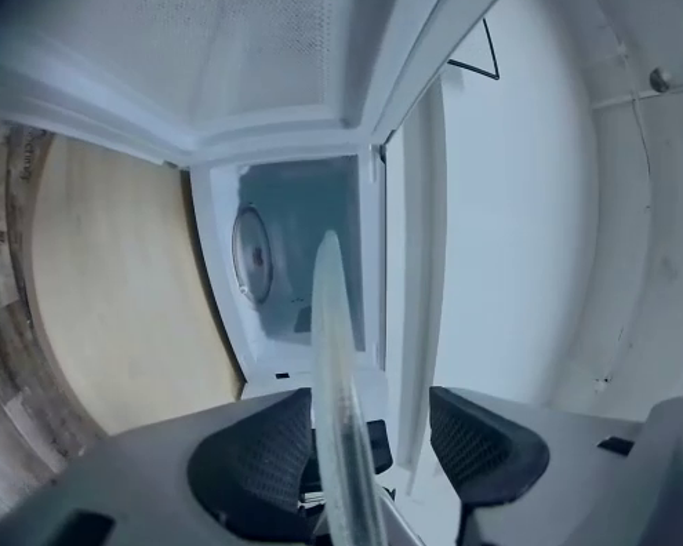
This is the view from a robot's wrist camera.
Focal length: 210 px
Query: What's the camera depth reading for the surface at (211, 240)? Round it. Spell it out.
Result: Twenty-four centimetres
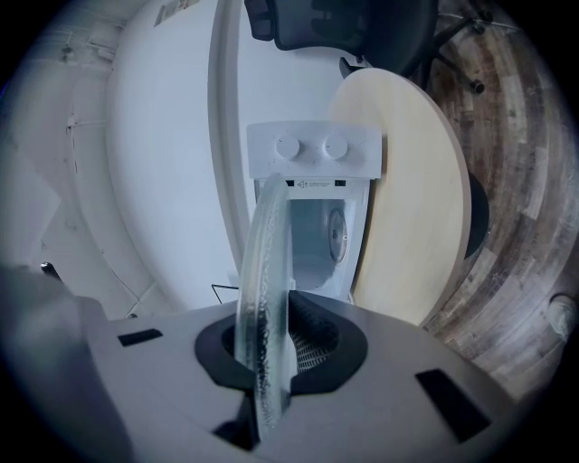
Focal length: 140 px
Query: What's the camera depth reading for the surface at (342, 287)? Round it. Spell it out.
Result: Thirty-four centimetres
